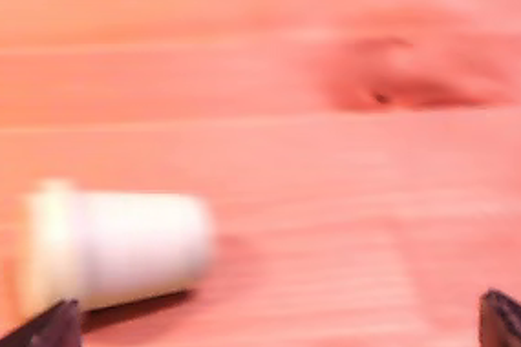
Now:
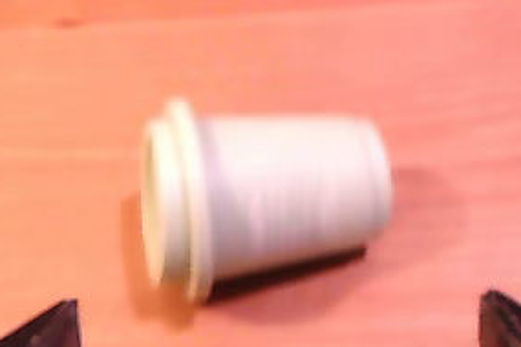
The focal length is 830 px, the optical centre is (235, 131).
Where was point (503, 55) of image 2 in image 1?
[297, 157]
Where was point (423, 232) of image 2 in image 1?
[236, 280]
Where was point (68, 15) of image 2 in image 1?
out of view
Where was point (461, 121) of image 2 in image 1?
[266, 203]
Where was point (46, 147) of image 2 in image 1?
out of view
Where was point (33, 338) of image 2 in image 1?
on the gripper
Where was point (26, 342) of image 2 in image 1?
on the gripper
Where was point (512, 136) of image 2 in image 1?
[301, 213]
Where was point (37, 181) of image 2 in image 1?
out of view
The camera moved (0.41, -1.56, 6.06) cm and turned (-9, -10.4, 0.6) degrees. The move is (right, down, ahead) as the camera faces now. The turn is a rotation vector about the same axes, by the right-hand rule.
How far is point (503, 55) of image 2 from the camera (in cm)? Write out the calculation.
Same point in image 1: (297, 157)
Lens distortion: small
Corrected for the turn = (297, 157) rotated by (9, 10.4, -0.6) degrees = (453, 23)
Disparity in x = 453 - 503 = -50 px
Pixels from centre = 453 - 235 = 218 px
Depth = (focal length * move right - pixels from centre * move ahead) / disparity = (830 * 0.41 - 218 * 6.06) / (-50) = (340.3 - 1321.08) / (-50) = -980.78 / (-50) = 19.6 cm
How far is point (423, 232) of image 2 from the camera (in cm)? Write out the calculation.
Same point in image 1: (236, 280)
Lens distortion: small
Corrected for the turn = (236, 280) rotated by (9, 10.4, -0.6) degrees = (388, 148)
Disparity in y = 148 - 232 = -84 px
Pixels from centre = 148 - 131 = 17 px
Depth = (focal length * move down - pixels from centre * move ahead) / disparity = (830 * (-1.56) - 17 * 6.06) / (-84) = (-1294.8 - 103.02) / (-84) = -1397.82 / (-84) = 16.6 cm
